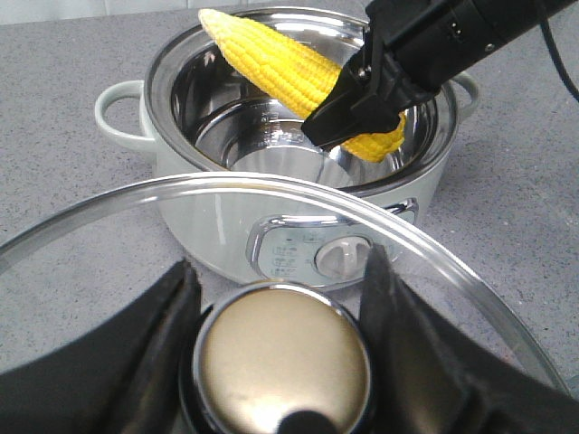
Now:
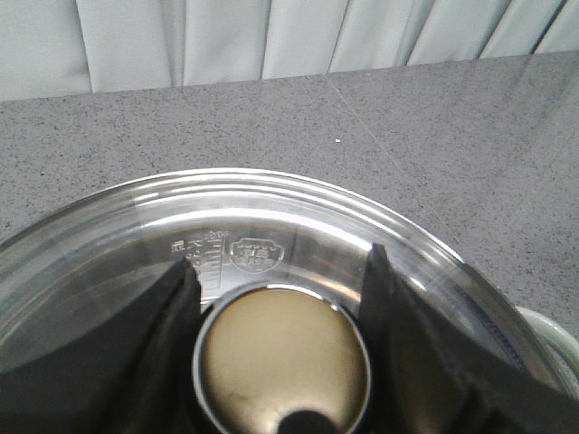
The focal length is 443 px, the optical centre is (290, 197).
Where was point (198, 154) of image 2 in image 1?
hidden
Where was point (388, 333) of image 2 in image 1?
on the gripper
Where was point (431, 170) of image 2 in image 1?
hidden
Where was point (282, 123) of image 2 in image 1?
hidden
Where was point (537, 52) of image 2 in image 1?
out of view
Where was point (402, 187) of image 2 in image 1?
hidden
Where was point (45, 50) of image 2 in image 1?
out of view
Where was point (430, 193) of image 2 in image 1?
hidden
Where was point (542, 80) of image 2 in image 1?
out of view
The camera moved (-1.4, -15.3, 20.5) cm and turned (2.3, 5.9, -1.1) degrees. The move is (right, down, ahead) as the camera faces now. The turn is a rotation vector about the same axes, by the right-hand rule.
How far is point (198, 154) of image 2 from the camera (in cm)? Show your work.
Match in image 1: hidden, so can't triangulate
Depth by eye ~ 42.7 cm
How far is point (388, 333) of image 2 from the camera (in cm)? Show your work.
Match in image 1: it moves with the camera, so can't triangulate
Depth by eye ~ 10.1 cm
